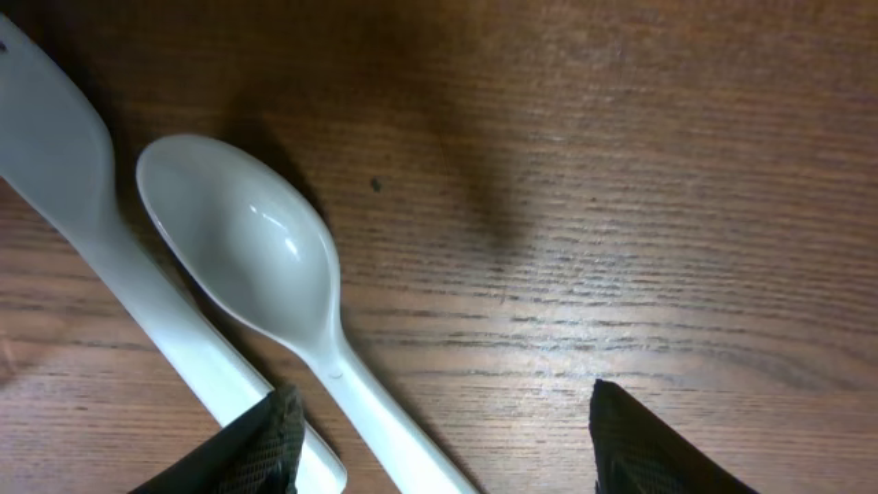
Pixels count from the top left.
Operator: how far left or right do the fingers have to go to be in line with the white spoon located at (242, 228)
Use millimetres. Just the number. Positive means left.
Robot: 43
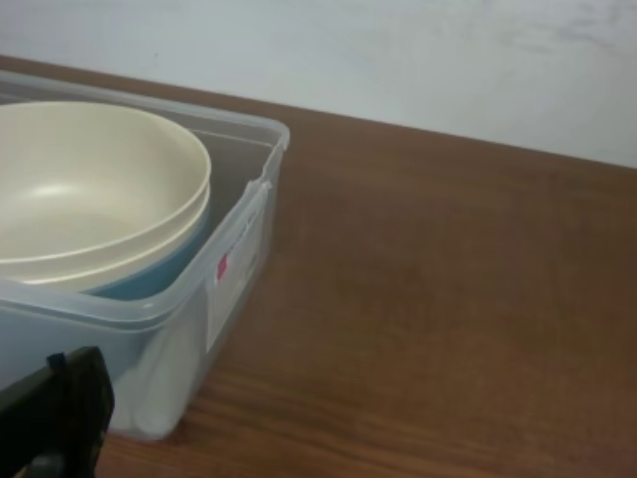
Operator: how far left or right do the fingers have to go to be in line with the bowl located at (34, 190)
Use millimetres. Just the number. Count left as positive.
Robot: 224
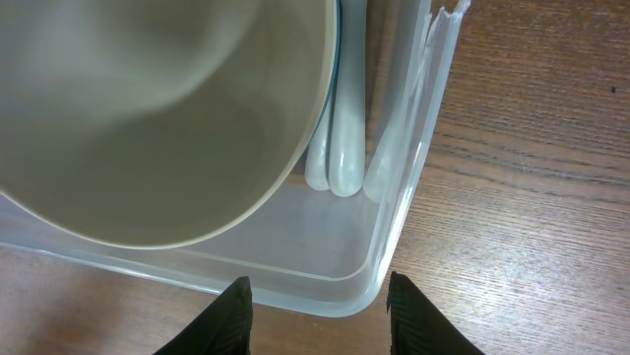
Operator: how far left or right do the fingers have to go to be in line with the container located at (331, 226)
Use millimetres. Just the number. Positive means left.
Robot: -12
